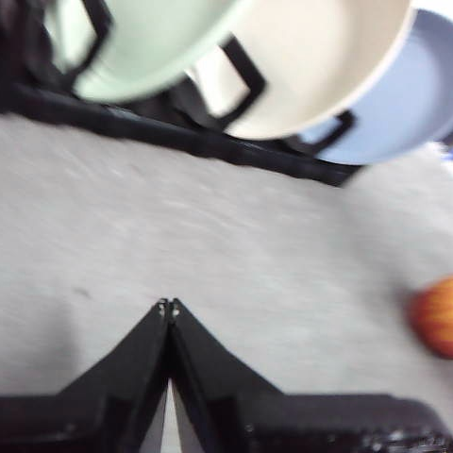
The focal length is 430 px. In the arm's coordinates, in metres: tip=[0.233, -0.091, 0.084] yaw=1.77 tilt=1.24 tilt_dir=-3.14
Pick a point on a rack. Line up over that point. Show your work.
Rack: at (171, 132)
Where the gripper would land: (71, 415)
Gap right in the picture: about 0.034 m
Gap up in the picture: about 0.223 m
Picture right, in the arm's axes = (cos(yaw), sin(yaw)) = (cos(1.77), sin(1.77)) = (-0.198, 0.980)
Picture up, in the arm's axes = (-sin(yaw), cos(yaw)) = (-0.980, -0.198)
Move = gap right * picture right + gap up * picture up = 0.034 * (-0.198, 0.980) + 0.223 * (-0.980, -0.198) = (-0.225, -0.011) m
New position = tip + move = (0.233, -0.091) + (-0.225, -0.011) = (0.008, -0.102) m
Distance to move = sqrt((-0.225)^2 + (-0.011)^2) = 0.225 m
Already lined up (within 0.02 m)? 0.225 >= 0.02, so no
